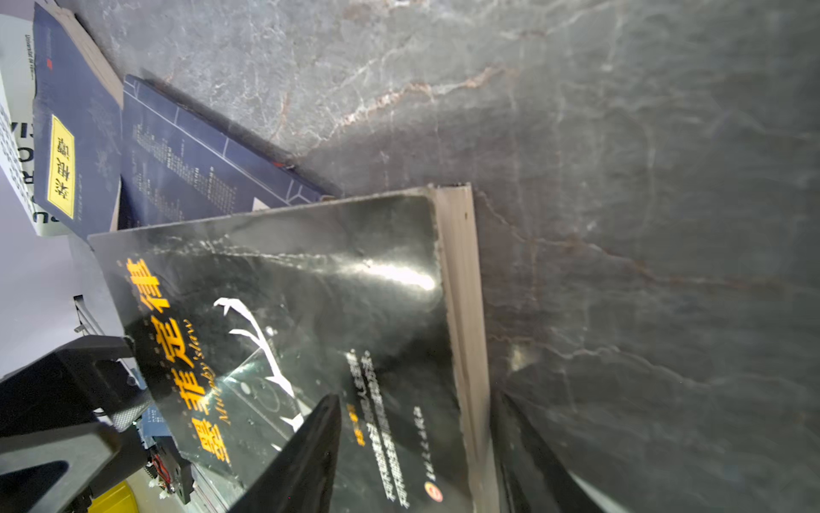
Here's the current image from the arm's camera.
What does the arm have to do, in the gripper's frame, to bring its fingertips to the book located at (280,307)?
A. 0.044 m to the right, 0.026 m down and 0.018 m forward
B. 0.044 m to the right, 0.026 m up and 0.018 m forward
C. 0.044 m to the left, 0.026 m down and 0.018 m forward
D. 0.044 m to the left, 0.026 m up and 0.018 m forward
D. 0.044 m to the left, 0.026 m up and 0.018 m forward
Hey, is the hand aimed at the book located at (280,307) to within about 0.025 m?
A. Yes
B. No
B. No
